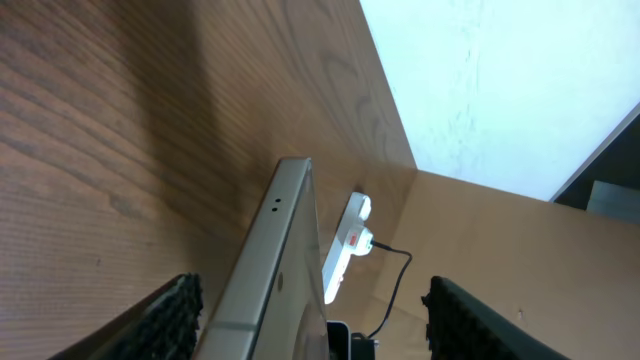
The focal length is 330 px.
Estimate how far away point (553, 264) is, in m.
0.785
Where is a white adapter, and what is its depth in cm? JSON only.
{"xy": [354, 236], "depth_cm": 55.7}
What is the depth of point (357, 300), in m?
0.840
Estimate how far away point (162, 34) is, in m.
0.222
